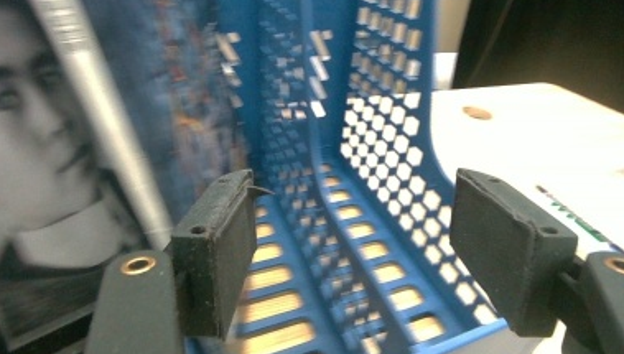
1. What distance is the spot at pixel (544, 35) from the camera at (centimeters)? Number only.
142.5
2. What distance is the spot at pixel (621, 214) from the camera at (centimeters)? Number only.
30.9
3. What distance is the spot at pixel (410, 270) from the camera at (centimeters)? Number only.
26.7
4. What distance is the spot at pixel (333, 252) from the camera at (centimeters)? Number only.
19.9
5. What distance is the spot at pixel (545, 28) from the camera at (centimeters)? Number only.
140.6
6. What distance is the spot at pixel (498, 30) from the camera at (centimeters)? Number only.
138.6
